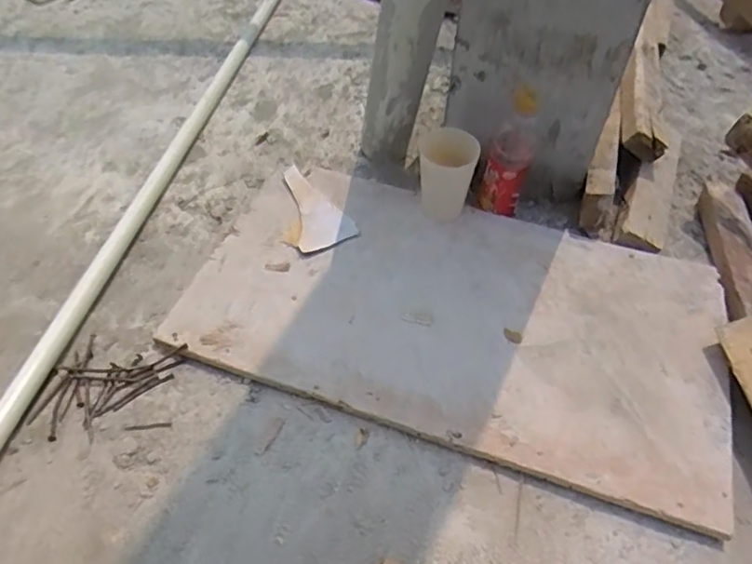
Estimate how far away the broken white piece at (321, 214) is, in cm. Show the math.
Edge pixels: (285, 170), (354, 236)
Physical span ≈ 13.1 cm
Span in pixels = √((354 − 285)² + (236 − 170)²) = 95 px
Focal length ≈ 600 px
Depth = focal length × physical span ÷ span in pixels = 600 × 13.1 ÷ 95 = 82.7 cm
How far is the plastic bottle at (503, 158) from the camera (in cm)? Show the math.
Edge pixels: (530, 88), (489, 211)
Physical span ≈ 17.2 cm
Span in pixels = √((530 − 489)² + (211 − 88)²) = 130 px
Depth = focal length × physical span ÷ span in pixels = 600 × 17.2 ÷ 130 = 79.4 cm
